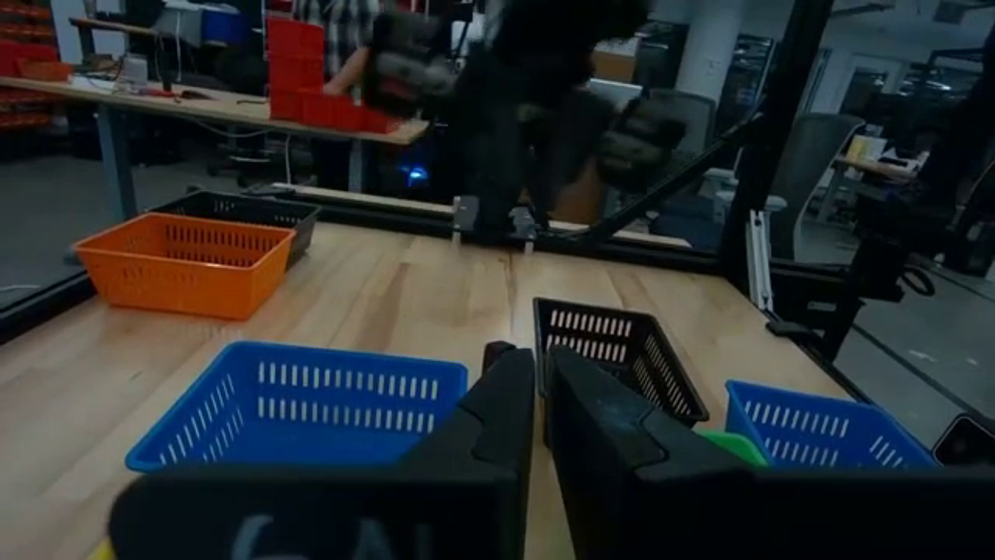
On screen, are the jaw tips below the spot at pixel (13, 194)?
Yes.
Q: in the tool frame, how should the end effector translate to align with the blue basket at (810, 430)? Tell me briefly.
21.9 cm right and 17.3 cm down should do it.
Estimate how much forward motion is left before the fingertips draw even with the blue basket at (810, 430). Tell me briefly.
The blue basket at (810, 430) is 21.7 cm ahead.
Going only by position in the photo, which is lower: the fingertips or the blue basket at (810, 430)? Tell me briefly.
The blue basket at (810, 430) is lower in the photo.
